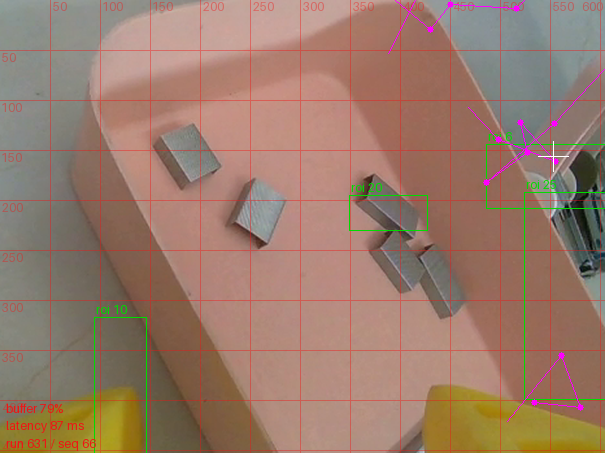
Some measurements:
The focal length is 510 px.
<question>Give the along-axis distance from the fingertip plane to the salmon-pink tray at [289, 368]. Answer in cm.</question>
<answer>4.6 cm.</answer>
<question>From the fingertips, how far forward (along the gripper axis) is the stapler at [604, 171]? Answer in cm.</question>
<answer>17.3 cm.</answer>
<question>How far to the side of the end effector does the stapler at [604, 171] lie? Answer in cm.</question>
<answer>16.3 cm right.</answer>
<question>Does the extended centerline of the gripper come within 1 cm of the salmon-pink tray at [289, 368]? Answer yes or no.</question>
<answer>No.</answer>
